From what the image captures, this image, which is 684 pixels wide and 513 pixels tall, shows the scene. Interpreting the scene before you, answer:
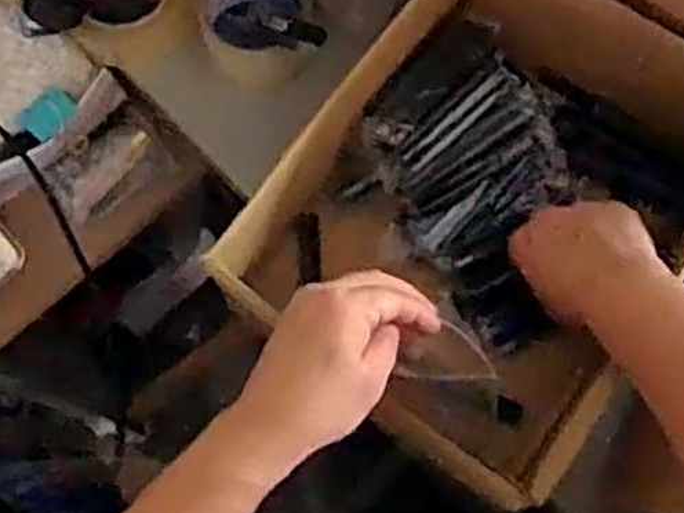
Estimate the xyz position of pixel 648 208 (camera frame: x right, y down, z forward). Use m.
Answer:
(0.219, -0.035, 0.643)

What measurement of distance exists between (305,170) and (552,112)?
0.200 meters

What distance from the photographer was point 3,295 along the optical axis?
741mm

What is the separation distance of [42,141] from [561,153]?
41.6 cm

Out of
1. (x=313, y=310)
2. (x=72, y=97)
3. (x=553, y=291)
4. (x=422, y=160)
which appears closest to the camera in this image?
(x=313, y=310)

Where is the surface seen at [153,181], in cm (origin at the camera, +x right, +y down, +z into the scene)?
(-16.7, -6.8, 78.5)

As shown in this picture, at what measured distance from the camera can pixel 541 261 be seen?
56.2 centimetres

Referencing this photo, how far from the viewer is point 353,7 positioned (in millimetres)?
714

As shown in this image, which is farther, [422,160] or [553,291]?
[422,160]

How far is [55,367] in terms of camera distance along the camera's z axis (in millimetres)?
1049

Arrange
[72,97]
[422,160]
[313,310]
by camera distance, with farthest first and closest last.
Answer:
1. [72,97]
2. [422,160]
3. [313,310]

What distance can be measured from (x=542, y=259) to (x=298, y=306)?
166mm

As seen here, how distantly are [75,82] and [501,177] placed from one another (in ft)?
1.168

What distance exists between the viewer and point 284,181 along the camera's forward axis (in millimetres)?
596

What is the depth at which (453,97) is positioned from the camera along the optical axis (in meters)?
0.642

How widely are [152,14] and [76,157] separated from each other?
0.145 meters

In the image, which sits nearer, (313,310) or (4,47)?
(313,310)

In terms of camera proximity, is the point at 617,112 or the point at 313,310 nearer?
the point at 313,310

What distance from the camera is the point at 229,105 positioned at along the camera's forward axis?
2.422 feet

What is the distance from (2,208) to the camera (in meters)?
0.767

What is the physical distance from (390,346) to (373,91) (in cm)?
21.5

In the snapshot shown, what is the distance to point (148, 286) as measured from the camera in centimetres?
110.0

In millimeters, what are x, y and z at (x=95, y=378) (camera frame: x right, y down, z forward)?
(-301, 146, 1097)
